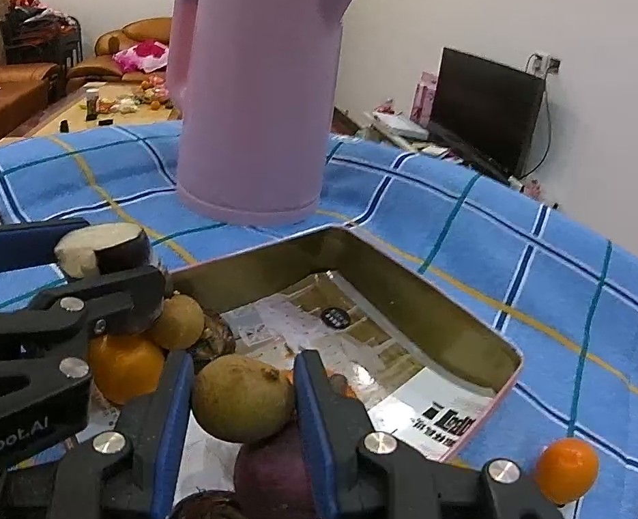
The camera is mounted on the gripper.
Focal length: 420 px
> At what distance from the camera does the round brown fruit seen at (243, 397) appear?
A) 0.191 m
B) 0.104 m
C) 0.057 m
B
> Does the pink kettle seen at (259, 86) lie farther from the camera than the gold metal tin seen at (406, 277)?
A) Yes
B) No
A
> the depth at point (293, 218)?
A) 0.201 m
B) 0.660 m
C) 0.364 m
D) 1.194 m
C
